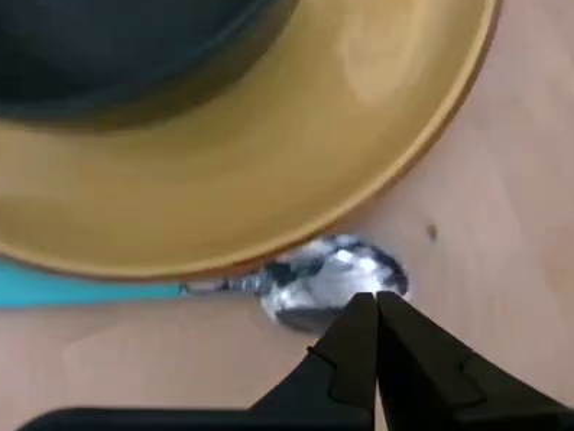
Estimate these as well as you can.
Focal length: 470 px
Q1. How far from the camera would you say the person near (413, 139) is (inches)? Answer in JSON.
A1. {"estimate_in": null}

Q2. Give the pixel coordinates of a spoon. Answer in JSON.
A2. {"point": [326, 282]}

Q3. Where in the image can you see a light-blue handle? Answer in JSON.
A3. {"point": [9, 285]}

